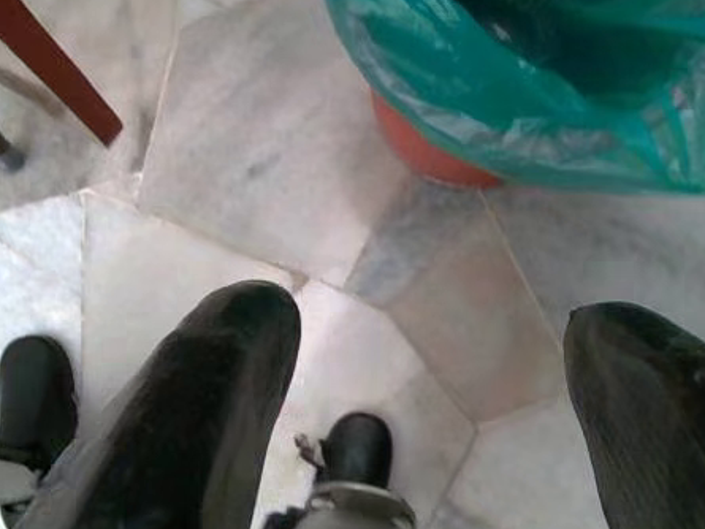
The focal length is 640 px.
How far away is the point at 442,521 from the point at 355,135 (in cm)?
40.4

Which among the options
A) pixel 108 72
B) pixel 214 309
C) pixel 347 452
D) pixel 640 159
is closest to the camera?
pixel 214 309

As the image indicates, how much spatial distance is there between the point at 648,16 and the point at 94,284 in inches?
21.75

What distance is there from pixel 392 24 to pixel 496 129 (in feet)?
0.294

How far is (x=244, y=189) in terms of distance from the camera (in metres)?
0.663

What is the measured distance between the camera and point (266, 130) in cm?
67.0

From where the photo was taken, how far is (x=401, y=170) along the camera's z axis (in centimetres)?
66.5

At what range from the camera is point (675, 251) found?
0.656m

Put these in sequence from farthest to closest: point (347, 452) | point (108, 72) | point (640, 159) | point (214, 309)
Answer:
point (108, 72), point (347, 452), point (640, 159), point (214, 309)

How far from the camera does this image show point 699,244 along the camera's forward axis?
0.658 metres

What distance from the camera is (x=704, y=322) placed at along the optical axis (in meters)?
0.648

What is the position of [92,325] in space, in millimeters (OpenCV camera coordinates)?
(-263, 62, 648)

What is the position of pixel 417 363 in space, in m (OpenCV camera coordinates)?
(0.064, 0.101, 0.643)

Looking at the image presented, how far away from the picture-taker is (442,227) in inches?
25.90

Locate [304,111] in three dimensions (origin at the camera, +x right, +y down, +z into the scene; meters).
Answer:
(-0.052, -0.160, 0.673)

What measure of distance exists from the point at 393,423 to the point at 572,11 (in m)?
0.420

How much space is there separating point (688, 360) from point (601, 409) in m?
0.018

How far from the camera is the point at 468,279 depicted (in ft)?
2.138

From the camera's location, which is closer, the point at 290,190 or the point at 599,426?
the point at 599,426

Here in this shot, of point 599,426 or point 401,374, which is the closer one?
point 599,426

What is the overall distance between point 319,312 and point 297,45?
285 mm

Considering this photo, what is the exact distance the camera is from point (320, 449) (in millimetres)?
627
